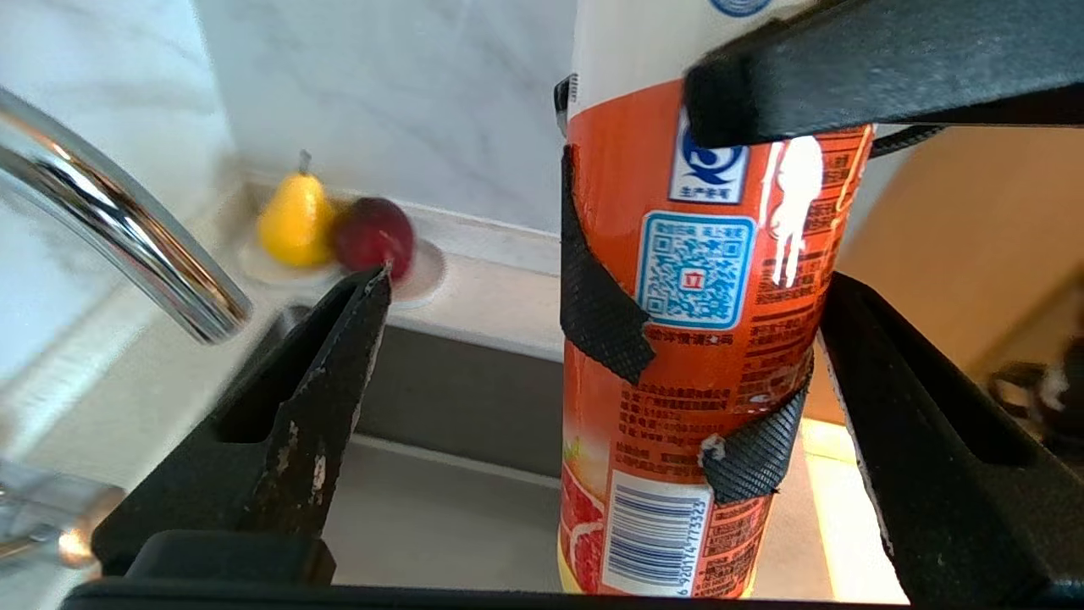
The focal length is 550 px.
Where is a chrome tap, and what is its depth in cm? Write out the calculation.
Position in the image: (58, 170)
Endpoints: (90, 243), (139, 184)
Apparent size = √((139 − 90)² + (243 − 184)²) = 77 px
True size ≈ 2.4 cm
Distance from the camera = focal length × true size ÷ apparent size = 550 × 2.4 ÷ 77 = 17.1 cm
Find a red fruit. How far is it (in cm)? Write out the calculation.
Position in the image: (374, 231)
Endpoints: (334, 227), (413, 245)
Apparent size = √((413 − 334)² + (245 − 227)²) = 81 px
True size ≈ 7.4 cm
Distance from the camera = focal length × true size ÷ apparent size = 550 × 7.4 ÷ 81 = 50.2 cm
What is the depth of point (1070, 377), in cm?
50.6
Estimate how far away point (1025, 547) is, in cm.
6.5
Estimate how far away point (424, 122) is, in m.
0.479
